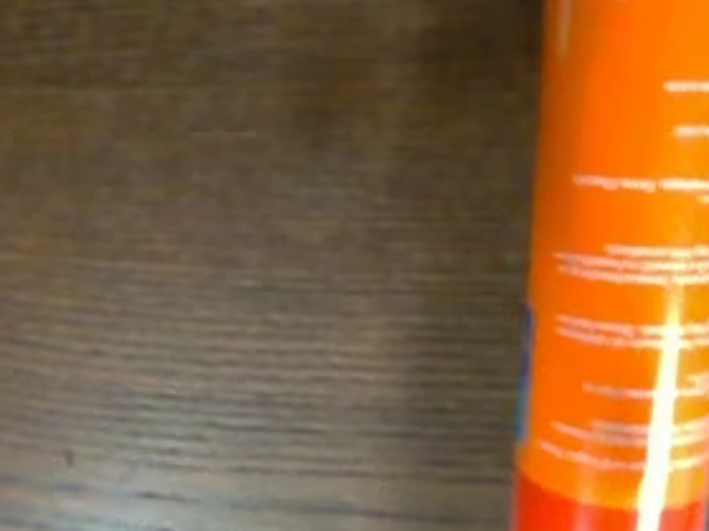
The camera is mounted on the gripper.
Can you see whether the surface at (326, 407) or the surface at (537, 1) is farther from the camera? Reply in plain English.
Probably the surface at (326, 407).
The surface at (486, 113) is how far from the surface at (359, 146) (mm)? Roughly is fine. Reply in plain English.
Just about 22 mm.
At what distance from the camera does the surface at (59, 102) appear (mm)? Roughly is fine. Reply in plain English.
Estimated at 152 mm.
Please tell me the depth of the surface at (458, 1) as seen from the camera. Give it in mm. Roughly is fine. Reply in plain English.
It's 135 mm away.
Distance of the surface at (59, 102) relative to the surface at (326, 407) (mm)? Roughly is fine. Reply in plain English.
The distance is about 76 mm.
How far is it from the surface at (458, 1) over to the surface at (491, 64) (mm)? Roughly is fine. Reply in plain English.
Roughly 12 mm in a straight line.
